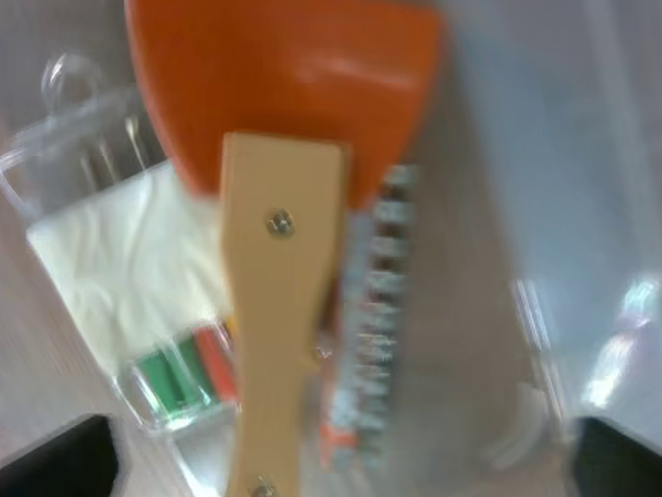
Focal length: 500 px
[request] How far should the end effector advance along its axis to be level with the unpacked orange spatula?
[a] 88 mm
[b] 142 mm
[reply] [a] 88 mm
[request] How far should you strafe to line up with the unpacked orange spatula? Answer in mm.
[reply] left: 17 mm
